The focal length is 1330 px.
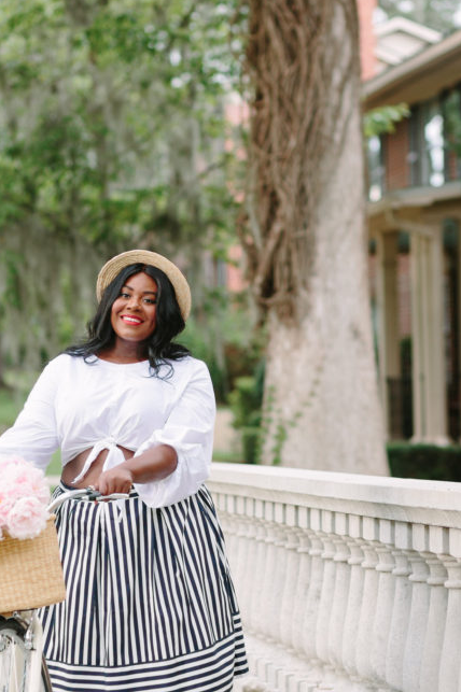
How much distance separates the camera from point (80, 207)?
1755 cm

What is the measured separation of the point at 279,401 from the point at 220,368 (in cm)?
607

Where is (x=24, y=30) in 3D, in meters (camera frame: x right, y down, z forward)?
(-2.56, -3.92, 16.69)

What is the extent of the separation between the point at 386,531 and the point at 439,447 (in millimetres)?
11827

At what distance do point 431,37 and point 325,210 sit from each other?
1764cm

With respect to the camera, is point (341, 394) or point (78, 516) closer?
point (78, 516)

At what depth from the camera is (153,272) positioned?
4.19 meters

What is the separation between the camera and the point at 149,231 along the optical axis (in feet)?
57.3

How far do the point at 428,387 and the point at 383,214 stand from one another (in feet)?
8.15

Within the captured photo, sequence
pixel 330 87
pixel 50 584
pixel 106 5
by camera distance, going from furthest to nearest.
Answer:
pixel 106 5, pixel 330 87, pixel 50 584

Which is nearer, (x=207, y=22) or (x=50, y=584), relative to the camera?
(x=50, y=584)

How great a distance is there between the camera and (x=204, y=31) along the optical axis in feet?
54.8

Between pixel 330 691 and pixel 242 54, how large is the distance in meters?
6.45

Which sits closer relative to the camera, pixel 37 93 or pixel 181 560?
pixel 181 560

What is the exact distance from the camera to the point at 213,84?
16955 mm

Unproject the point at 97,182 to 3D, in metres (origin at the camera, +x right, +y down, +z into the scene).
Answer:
(-1.68, -2.07, 16.92)

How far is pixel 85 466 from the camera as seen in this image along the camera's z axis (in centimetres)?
402

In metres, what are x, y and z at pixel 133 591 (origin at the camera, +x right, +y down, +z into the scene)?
(-0.29, 0.73, 3.93)

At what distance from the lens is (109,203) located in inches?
668

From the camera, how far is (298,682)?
16.8ft

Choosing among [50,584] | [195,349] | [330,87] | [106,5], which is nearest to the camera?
[50,584]

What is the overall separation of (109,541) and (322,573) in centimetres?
137

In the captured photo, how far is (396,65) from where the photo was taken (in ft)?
66.2
